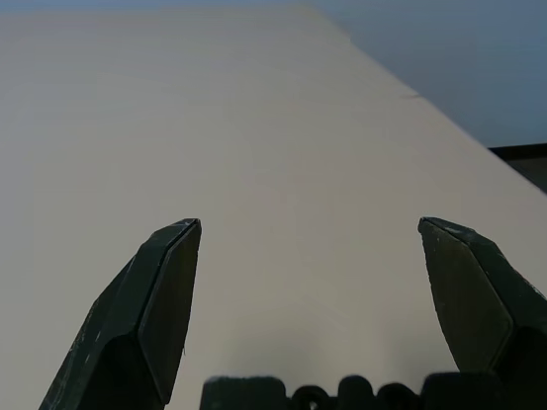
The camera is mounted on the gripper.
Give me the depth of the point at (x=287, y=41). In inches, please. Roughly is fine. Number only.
26
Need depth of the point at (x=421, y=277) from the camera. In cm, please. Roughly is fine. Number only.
23
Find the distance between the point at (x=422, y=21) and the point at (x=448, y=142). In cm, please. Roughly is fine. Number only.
77
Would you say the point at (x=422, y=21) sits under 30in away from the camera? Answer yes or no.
no
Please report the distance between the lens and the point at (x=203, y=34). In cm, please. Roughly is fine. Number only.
69
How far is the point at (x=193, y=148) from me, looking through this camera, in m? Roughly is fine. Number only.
0.36
